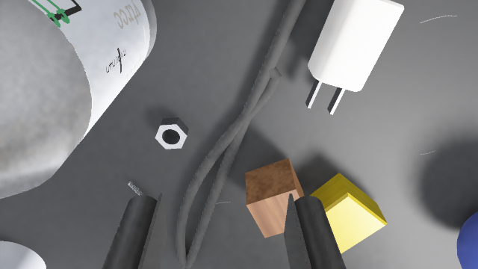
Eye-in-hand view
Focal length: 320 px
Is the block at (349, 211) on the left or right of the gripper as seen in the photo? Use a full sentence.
To bring the tool in line with the block at (349, 211), nudge it right.
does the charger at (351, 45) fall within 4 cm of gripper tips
Nope
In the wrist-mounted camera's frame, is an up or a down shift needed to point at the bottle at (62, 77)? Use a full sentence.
The gripper, to aim squarely at the bottle at (62, 77), must move in the image up.
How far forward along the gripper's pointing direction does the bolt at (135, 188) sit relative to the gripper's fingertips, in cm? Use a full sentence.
In the pointing direction, the distance still to close between the jaws and the bolt at (135, 188) is 7.7 cm.
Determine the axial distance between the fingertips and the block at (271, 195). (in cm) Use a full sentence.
Ignoring sideways offset, the block at (271, 195) is ahead of the fingertips along the gripper's pointing direction by 4.9 cm.
